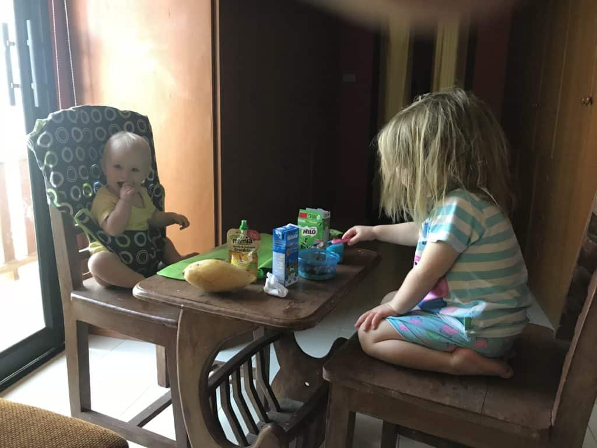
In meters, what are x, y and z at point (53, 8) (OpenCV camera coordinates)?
(-1.00, -0.88, 2.02)

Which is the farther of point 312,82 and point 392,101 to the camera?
point 392,101

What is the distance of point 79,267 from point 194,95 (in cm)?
87

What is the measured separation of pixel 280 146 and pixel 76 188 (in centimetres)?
150

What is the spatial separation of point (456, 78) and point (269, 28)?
2157 millimetres

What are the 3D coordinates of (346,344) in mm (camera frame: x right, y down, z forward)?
(113, 282, 1155)

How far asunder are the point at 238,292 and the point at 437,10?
3896 millimetres

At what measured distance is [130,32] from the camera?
206 cm

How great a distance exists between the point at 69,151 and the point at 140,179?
0.22 meters

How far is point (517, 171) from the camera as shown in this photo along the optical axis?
11.7 feet

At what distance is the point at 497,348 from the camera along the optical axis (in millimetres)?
1056

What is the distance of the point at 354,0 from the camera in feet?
13.7

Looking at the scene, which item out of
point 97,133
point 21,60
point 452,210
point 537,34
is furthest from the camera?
point 537,34

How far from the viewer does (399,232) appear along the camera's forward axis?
134cm

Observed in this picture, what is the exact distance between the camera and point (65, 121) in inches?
58.4

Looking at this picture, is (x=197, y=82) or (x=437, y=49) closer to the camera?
(x=197, y=82)

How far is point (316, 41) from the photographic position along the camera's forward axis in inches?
140

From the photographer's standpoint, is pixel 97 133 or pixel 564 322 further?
pixel 97 133

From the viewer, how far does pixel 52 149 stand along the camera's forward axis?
4.72 feet

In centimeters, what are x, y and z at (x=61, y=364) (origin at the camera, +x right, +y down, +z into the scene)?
(-99, 59, 206)

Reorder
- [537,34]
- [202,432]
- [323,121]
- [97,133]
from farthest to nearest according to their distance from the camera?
[323,121] > [537,34] > [97,133] > [202,432]

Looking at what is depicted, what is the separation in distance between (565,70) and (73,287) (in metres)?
2.56

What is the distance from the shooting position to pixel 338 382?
3.38 ft
